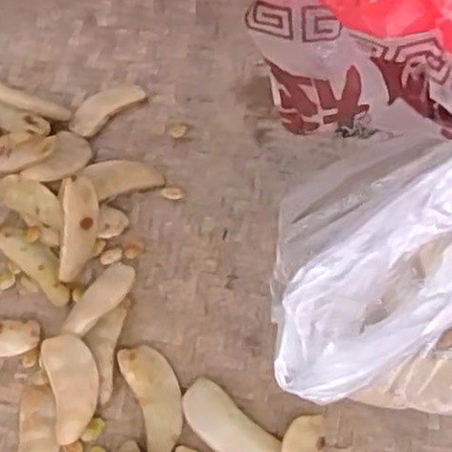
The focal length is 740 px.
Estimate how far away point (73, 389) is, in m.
0.42
